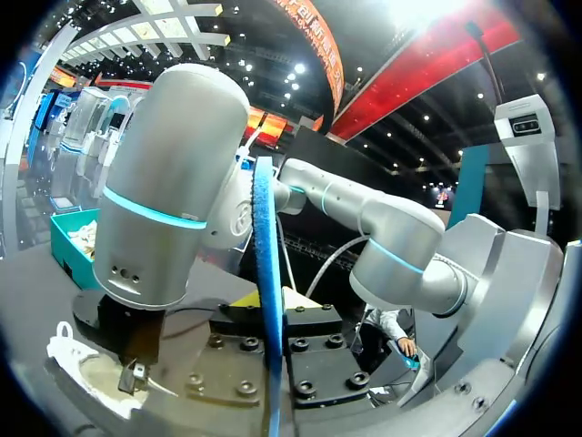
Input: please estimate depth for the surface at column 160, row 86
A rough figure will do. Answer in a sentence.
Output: The z-distance from the camera to the surface at column 160, row 86 is 9 cm.
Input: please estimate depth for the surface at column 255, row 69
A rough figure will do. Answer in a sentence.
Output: The z-distance from the camera to the surface at column 255, row 69 is 431 cm.
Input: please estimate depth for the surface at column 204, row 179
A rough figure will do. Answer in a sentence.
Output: The z-distance from the camera to the surface at column 204, row 179 is 12 cm.
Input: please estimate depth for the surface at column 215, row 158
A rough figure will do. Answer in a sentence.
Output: The z-distance from the camera to the surface at column 215, row 158 is 12 cm.
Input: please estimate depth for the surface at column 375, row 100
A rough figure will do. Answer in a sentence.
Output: The z-distance from the camera to the surface at column 375, row 100 is 336 cm.
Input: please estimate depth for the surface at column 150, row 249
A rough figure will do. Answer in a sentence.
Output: The z-distance from the camera to the surface at column 150, row 249 is 10 cm.
